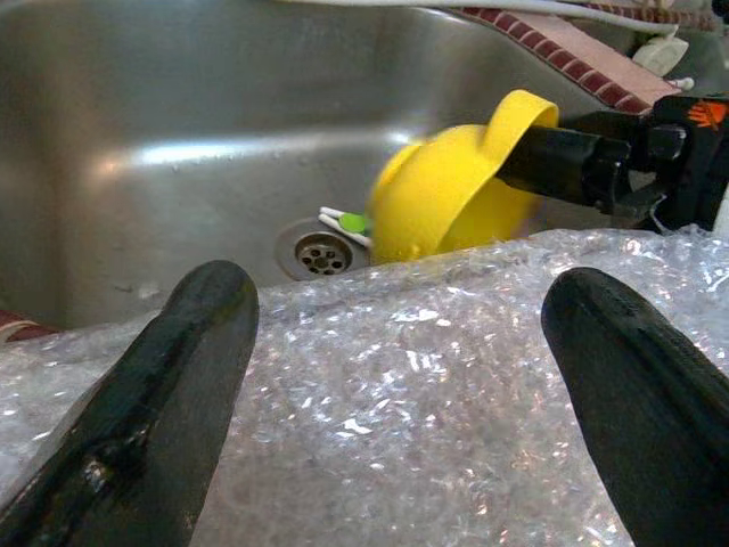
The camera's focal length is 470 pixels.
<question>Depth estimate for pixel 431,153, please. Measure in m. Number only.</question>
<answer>0.212</answer>
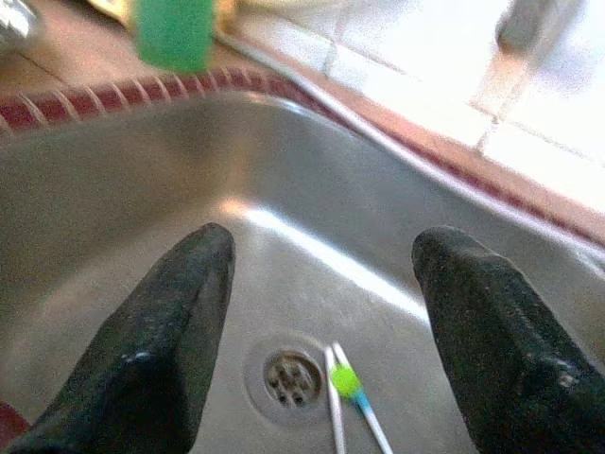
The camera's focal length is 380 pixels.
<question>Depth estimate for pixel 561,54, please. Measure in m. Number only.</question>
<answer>0.322</answer>
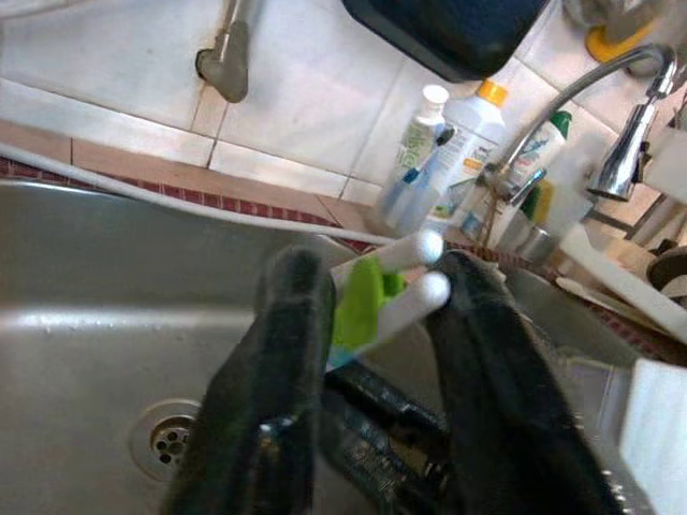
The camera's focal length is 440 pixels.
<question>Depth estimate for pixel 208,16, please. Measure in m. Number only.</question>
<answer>0.404</answer>
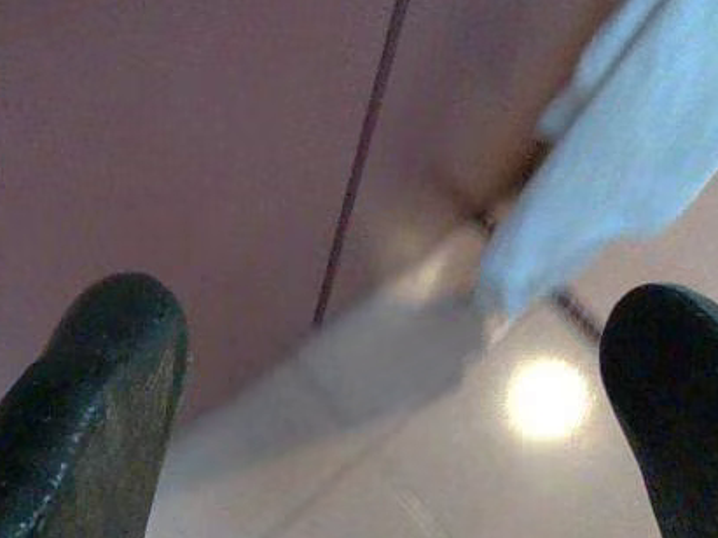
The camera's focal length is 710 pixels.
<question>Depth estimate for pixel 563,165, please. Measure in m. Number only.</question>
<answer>0.525</answer>
